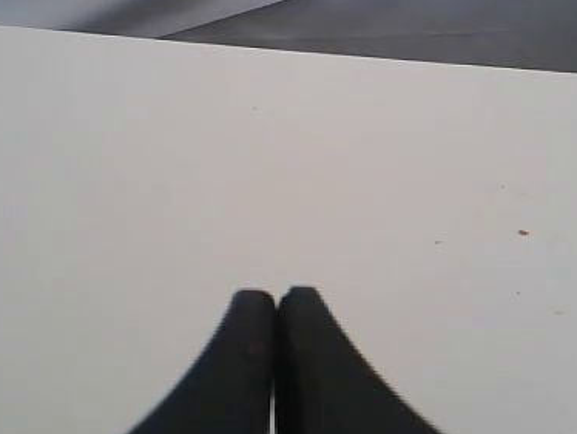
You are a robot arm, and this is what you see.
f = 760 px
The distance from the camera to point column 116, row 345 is 37 cm.
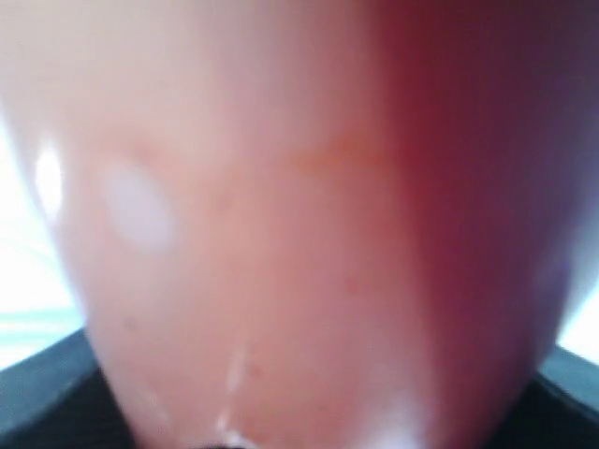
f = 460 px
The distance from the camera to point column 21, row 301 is 62 cm.
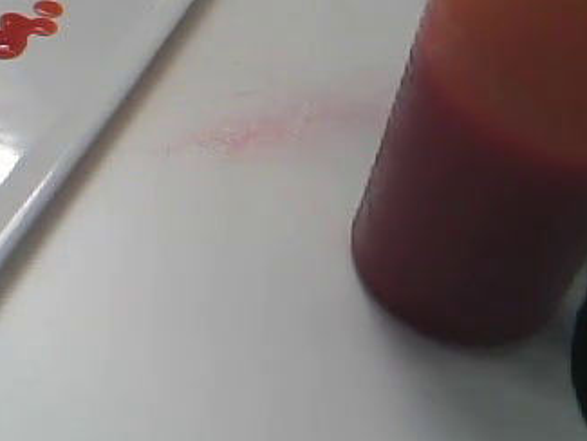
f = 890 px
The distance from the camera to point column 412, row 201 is 26 cm.
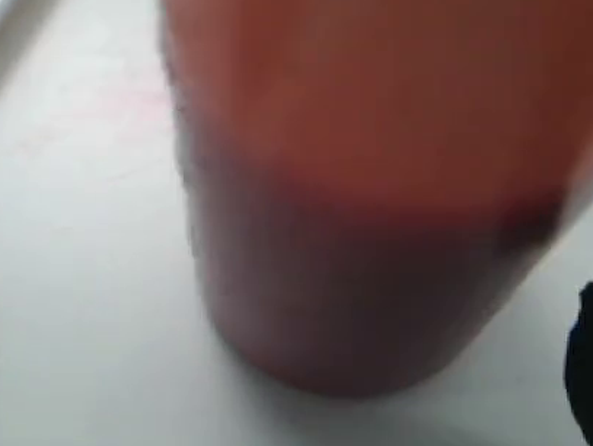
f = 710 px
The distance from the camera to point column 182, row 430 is 15 cm.
